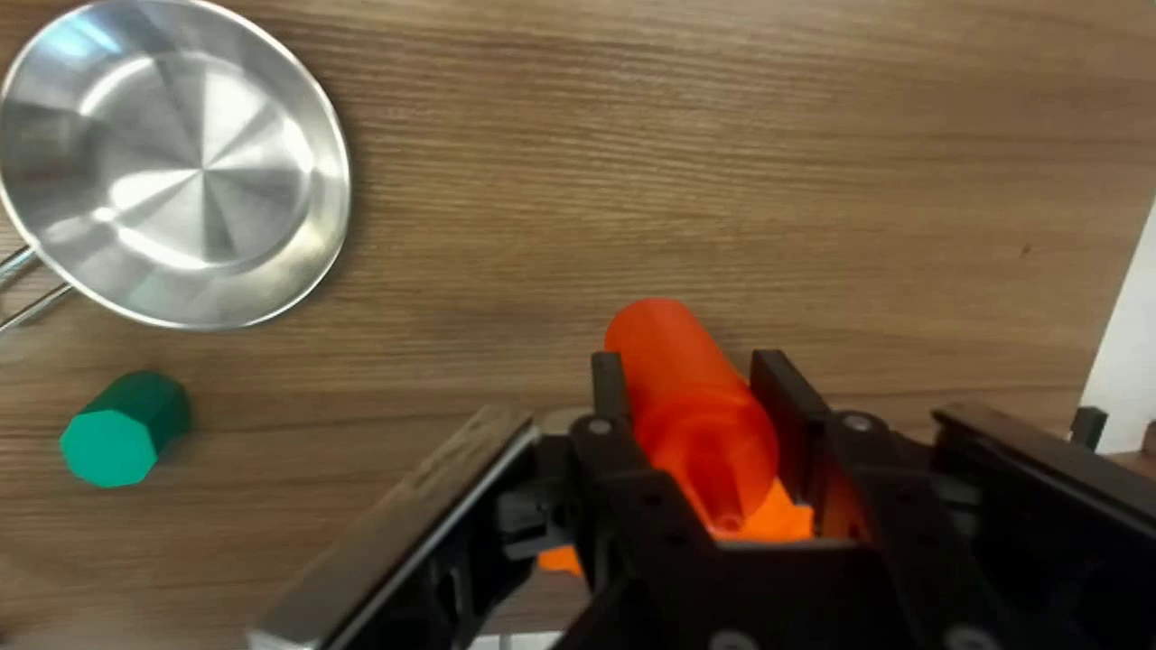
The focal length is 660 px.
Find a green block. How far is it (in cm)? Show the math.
Pixel: (118, 434)
Edges: (94, 399), (158, 458)
Size in the image = √((158 - 94)² + (458 - 399)²) = 87 px
True size ≈ 3.9 cm
Distance from the camera = focal length × true size / size in the image = 660 × 3.9 / 87 = 29.6 cm
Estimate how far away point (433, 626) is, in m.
0.085
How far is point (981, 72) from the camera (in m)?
0.334
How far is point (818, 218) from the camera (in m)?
0.352
